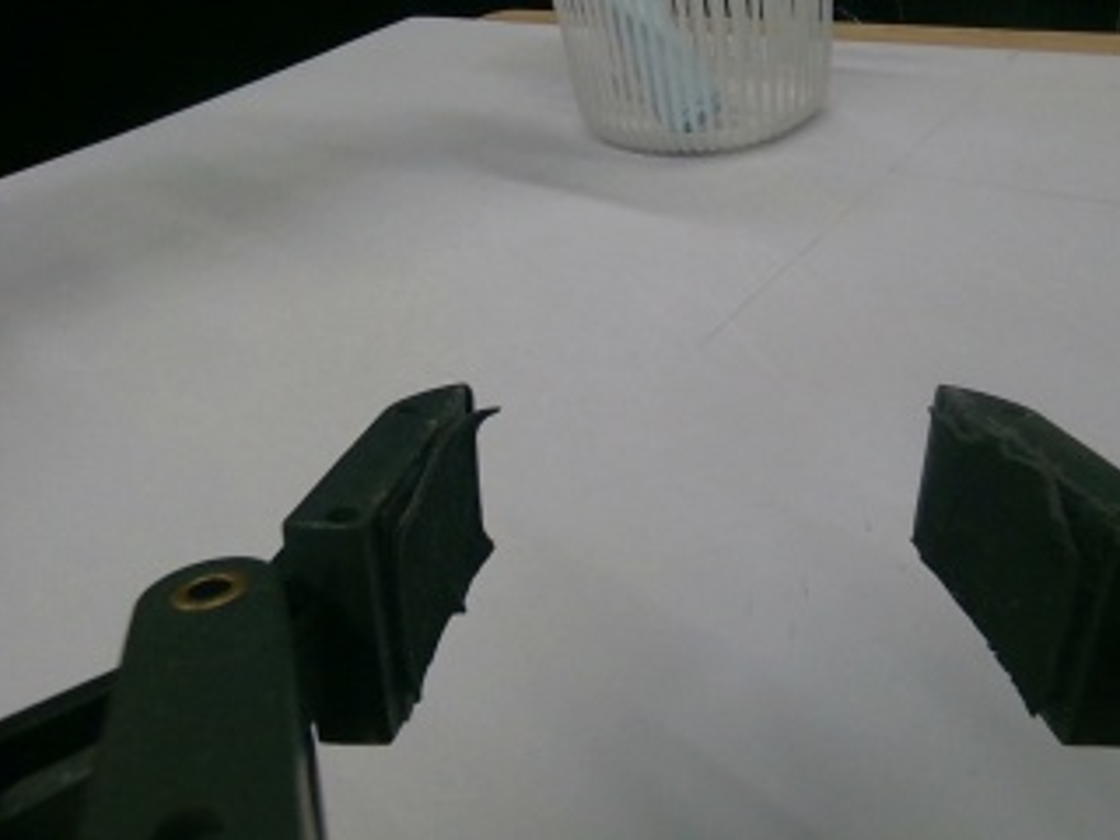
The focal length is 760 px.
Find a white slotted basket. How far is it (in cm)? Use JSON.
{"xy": [698, 75], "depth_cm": 32.0}
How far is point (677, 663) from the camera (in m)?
0.157
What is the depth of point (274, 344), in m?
0.277
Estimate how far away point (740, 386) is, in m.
0.220
